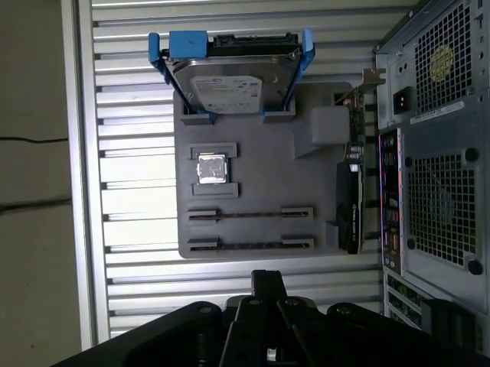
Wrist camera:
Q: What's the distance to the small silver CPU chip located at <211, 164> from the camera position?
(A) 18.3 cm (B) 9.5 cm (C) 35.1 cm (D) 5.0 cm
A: (C)
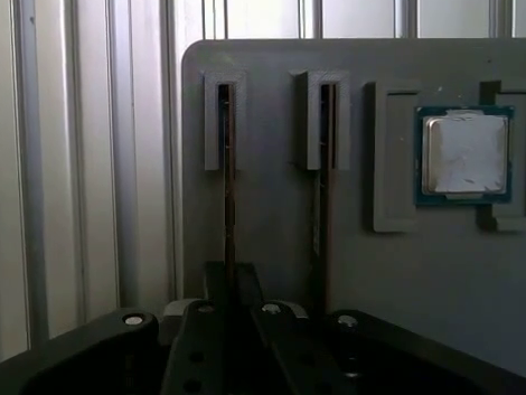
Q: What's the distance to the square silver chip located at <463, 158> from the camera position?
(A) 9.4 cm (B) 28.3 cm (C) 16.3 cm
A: (C)
